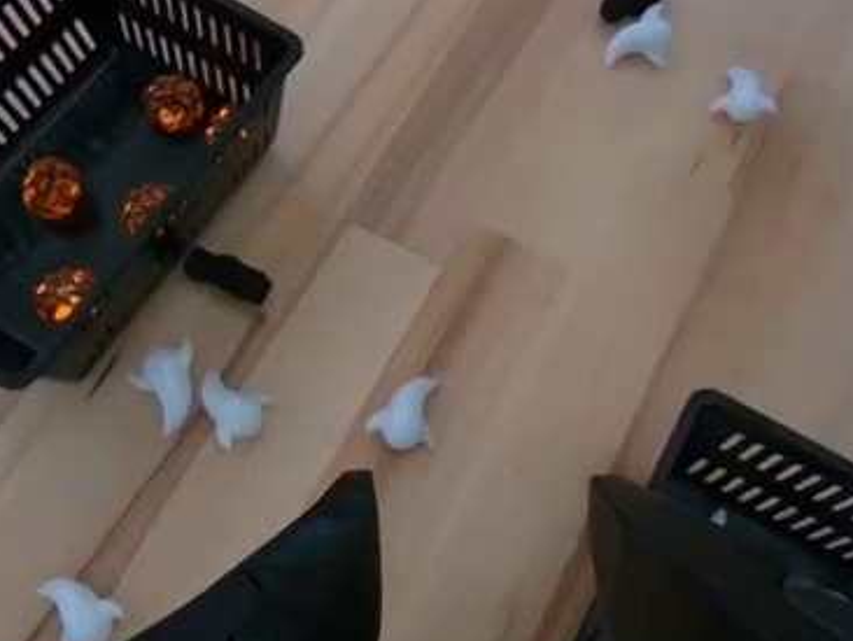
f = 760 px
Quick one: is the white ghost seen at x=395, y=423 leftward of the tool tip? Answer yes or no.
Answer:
yes
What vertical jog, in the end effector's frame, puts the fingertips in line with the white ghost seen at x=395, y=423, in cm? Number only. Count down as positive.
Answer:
5.1
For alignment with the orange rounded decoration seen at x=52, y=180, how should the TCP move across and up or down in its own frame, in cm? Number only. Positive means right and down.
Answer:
(-15.9, -3.0)
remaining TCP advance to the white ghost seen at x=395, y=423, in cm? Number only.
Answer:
15.6
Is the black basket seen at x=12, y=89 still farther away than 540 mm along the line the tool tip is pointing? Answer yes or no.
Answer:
no
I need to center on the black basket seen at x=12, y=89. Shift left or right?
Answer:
left
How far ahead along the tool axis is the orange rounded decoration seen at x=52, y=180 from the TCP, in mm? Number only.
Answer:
203
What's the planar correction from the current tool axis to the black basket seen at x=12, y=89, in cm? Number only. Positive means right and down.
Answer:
(-17.6, -6.4)
